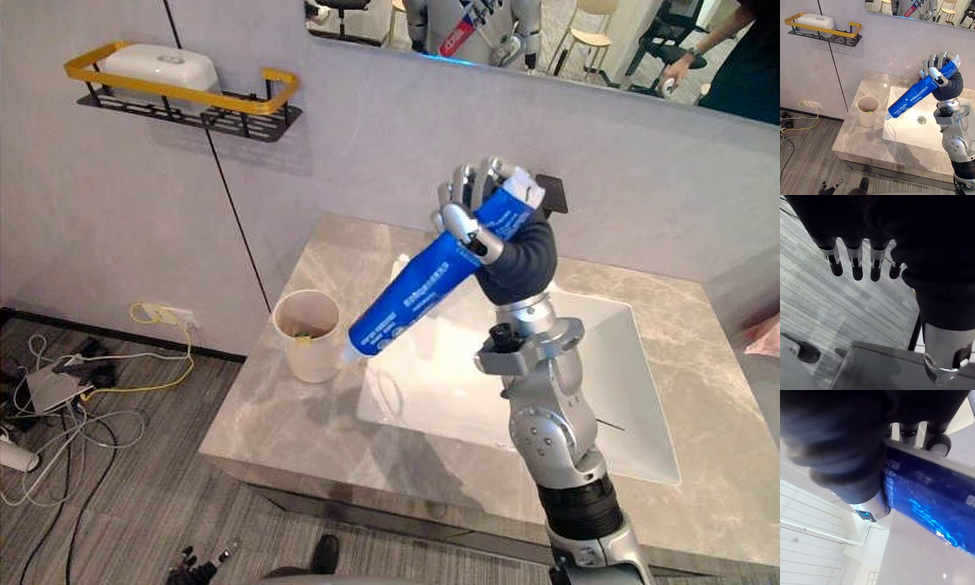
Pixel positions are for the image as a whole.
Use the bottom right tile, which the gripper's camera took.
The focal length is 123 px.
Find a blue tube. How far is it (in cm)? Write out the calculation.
Position in the image: (952, 516)
Edges: (938, 536), (974, 468)
Size in the image = √((974 − 938)² + (536 − 468)²) = 77 px
Real size ≈ 4.7 cm
Distance from the camera = focal length × real size / size in the image = 123 × 4.7 / 77 = 7.5 cm
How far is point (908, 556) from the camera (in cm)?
81.5
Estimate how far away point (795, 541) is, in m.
1.92
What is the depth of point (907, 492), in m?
0.08
